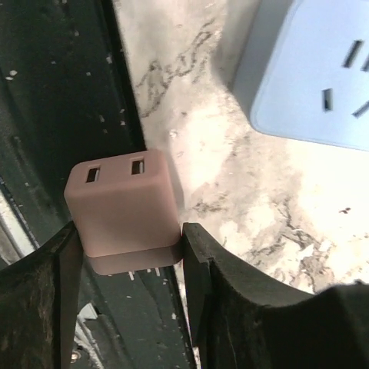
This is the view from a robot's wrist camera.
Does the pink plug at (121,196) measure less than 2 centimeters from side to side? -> no
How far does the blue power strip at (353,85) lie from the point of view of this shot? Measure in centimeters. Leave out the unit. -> 10.0
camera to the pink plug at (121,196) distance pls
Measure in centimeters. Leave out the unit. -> 12.2
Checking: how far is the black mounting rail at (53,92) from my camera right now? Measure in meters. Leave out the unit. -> 0.124
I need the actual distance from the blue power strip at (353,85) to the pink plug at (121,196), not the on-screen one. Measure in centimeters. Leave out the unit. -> 8.3
